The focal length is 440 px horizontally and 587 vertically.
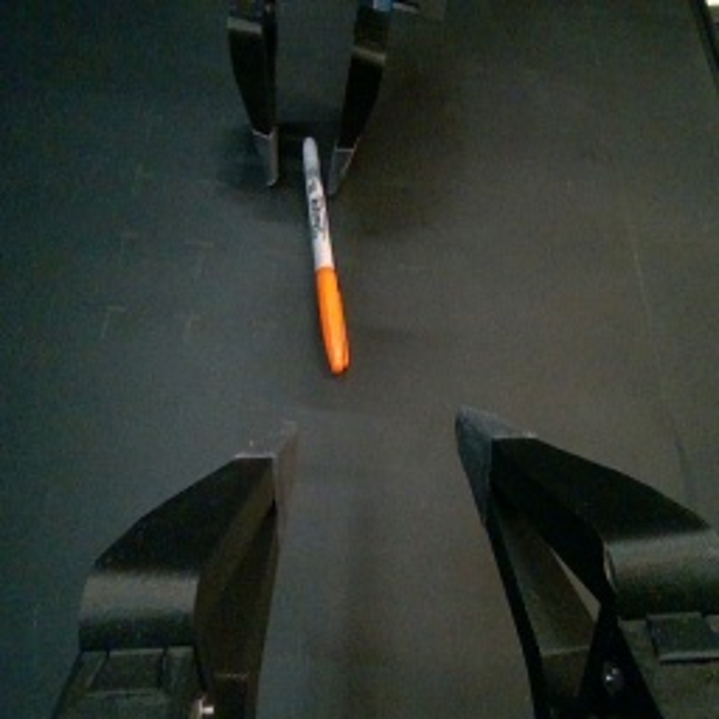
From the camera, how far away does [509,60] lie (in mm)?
378

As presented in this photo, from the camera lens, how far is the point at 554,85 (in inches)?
14.68

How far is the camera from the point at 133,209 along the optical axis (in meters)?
0.30

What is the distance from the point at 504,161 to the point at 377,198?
0.11 meters

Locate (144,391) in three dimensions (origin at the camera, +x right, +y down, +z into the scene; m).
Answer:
(-0.129, 0.012, 0.265)

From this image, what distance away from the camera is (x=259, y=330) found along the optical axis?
11.14 inches

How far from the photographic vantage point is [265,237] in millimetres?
304

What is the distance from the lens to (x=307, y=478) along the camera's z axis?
0.844ft

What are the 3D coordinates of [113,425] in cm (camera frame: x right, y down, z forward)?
(-14.4, 2.7, 25.7)

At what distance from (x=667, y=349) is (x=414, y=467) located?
0.19 meters

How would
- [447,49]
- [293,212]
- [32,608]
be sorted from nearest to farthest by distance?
[32,608]
[293,212]
[447,49]

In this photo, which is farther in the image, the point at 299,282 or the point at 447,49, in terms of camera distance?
the point at 447,49

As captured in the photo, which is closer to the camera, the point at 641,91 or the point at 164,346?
the point at 164,346

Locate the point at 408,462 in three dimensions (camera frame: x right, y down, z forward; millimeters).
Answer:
(30, 44, 265)

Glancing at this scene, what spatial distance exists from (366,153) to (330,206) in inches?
1.87

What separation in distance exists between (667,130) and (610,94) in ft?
0.17

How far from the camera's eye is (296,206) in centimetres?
31.4

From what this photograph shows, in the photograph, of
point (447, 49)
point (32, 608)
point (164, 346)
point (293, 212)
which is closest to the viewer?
point (32, 608)

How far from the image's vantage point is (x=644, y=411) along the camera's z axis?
0.944 ft

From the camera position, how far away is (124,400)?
0.26 metres

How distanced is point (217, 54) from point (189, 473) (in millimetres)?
255

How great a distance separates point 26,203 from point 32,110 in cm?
6.4

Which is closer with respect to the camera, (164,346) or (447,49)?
(164,346)
